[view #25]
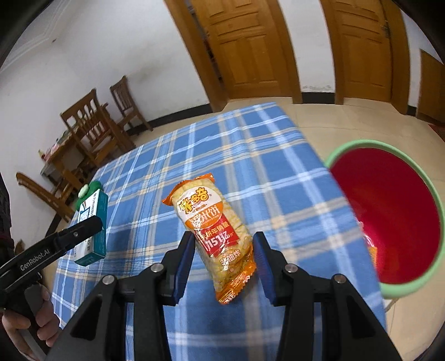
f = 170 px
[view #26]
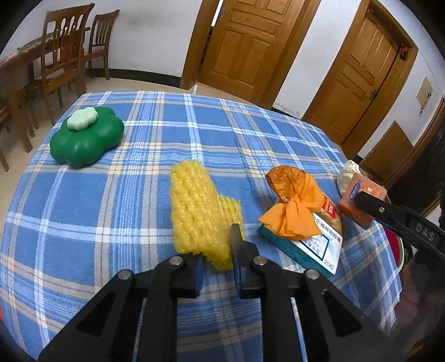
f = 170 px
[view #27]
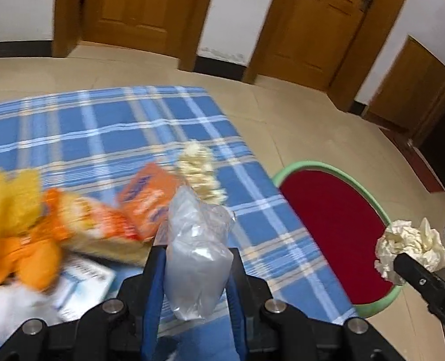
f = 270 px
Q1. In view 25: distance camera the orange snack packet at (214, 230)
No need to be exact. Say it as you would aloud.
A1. Twelve centimetres

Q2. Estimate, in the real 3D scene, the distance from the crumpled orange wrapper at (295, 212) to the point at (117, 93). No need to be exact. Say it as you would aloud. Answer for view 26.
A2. Thirty-three centimetres

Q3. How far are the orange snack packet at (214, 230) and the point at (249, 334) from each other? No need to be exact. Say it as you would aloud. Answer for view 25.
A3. Nine centimetres

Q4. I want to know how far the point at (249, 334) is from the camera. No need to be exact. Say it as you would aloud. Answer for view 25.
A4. Ten centimetres

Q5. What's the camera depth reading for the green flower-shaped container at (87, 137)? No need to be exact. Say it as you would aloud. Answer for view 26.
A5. Thirteen centimetres

